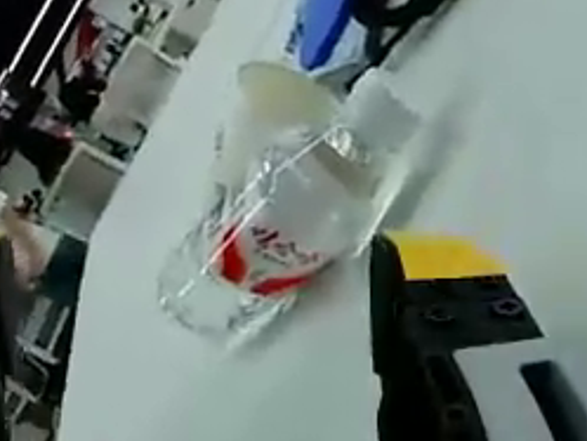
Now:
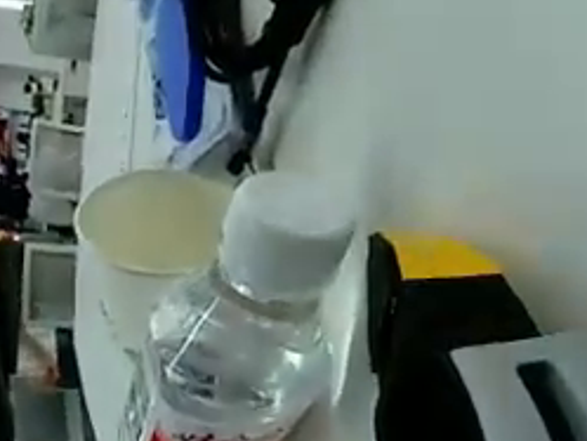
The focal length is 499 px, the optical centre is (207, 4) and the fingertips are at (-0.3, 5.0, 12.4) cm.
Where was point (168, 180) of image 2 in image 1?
[298, 79]
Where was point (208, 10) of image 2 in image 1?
out of view
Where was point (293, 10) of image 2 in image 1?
out of view
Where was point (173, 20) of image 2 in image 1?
out of view
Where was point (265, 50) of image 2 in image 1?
[402, 14]
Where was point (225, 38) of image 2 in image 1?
out of view
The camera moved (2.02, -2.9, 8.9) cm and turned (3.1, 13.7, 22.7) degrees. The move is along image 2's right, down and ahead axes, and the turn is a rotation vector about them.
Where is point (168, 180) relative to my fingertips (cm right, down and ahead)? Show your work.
Match in image 1: (298, 79)
Lens distortion: small
Without the rotation = (298, 79) rotated by (-3.1, -13.7, -22.7) degrees = (208, 87)
Disparity in y = 87 - 180 = -93 px
Pixels from centre = 87 - 4 = 83 px
Depth = (focal length × move down - pixels from centre × move ahead) / disparity = (499 × (-2.9) - 83 × 8.9) / (-93) = (-1447.1 - 738.7) / (-93) = -2185.8 / (-93) = 23.5 cm
Right of the camera ≈ -1.9 cm
Down from the camera ≈ 8.7 cm
Offset = (right, down, depth) - fingertips = (-1.9, 8.7, 23.5) - (-0.3, 5.0, 12.4) = (-1.6, 3.7, 11.1) cm
Is that point where the fingertips would close? no
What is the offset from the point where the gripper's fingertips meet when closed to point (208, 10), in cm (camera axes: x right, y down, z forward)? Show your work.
Match in image 1: out of view, so can't triangulate
Depth by eye ≈ 26.5 cm
Right of the camera = (x - centre x) × depth / focal length = (208 - 207) × 26.5 / 499 = 0.1 cm
Down from the camera = (y - centre y) × depth / focal length = (10 - 4) × 26.5 / 499 = 0.3 cm
Offset = (right, down, depth) - fingertips = (0.1, 0.3, 26.5) - (-0.3, 5.0, 12.4) = (0.4, -4.7, 14.1) cm
Is that point where the fingertips would close? no
